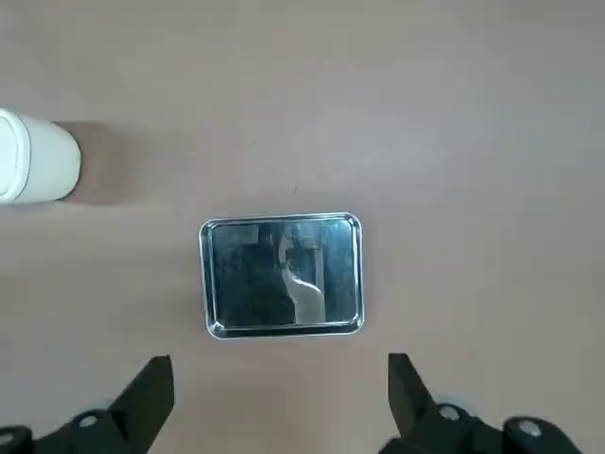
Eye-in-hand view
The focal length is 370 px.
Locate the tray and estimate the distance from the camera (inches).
(283,273), 24.2 inches

